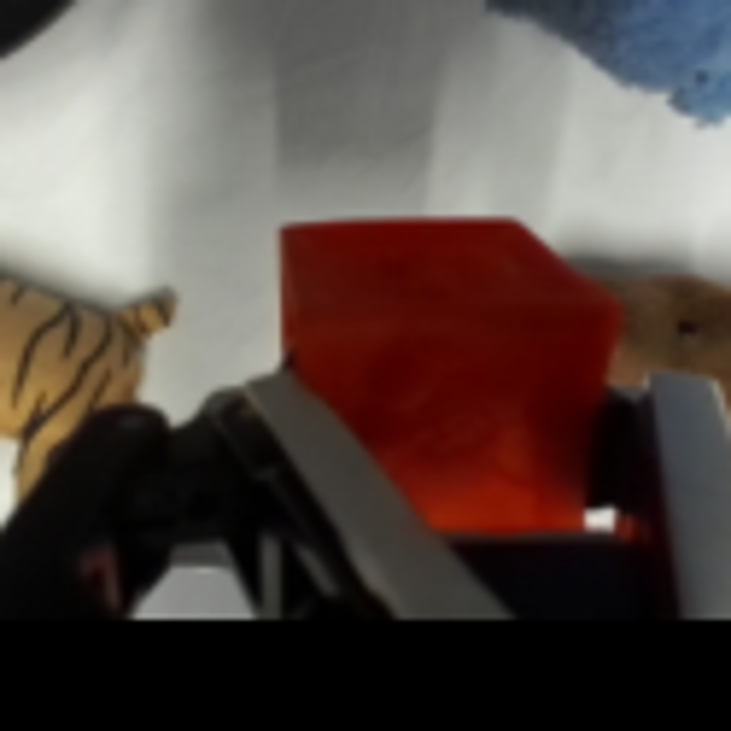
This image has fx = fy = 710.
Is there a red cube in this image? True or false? True
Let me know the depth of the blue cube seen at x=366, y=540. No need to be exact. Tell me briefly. I can't answer that: there isn't a blue cube in the photo.
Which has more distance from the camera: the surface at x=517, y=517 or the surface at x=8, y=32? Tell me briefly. It's the surface at x=8, y=32.
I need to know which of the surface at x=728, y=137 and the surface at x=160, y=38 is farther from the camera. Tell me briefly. The surface at x=728, y=137, I'd say.
